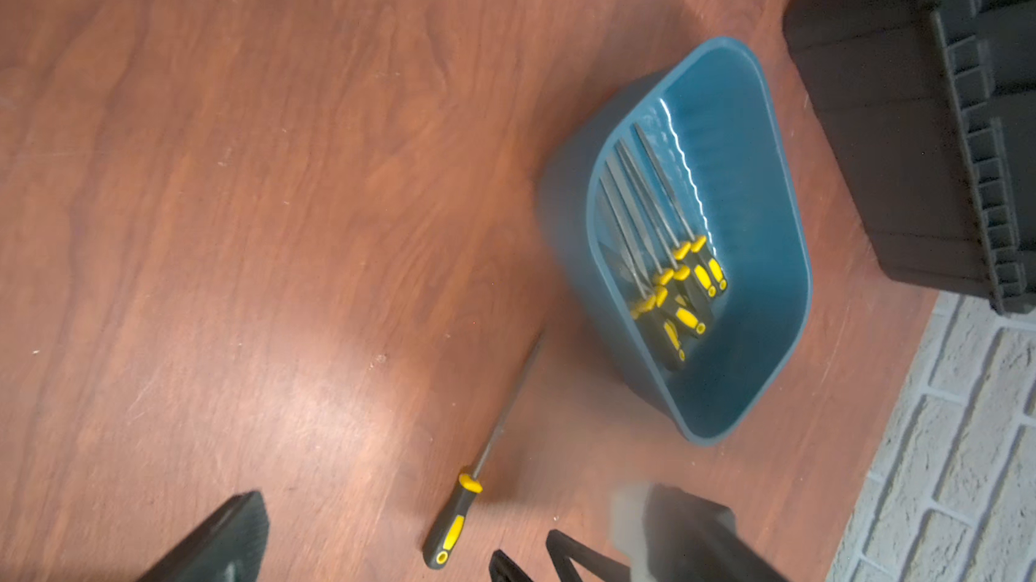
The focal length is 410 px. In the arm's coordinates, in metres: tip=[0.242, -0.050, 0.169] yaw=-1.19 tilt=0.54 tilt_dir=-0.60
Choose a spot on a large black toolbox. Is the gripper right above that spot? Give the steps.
Large black toolbox: at (920, 21)
Going straight down, the gripper lands at: (336, 313)
Gap right in the image ≈ 0.393 m
Gap up in the image ≈ 0.171 m
Image right, in the arm's axes = (cos(yaw), sin(yaw)) = (cos(-1.19), sin(-1.19)) = (0.372, -0.928)
Image up, in the arm's axes = (-sin(yaw), cos(yaw)) = (0.928, 0.372)
Move = gap right · image right + gap up · image up = 0.393 · (0.372, -0.928) + 0.171 · (0.928, 0.372) = (0.305, -0.301) m
New position = tip + move = (0.242, -0.050) + (0.305, -0.301) = (0.547, -0.351) m
Length of the move = √(0.305² + (-0.301)²) = 0.429 m
Lined up (within 0.02 m)? 0.429 ≥ 0.02, so no
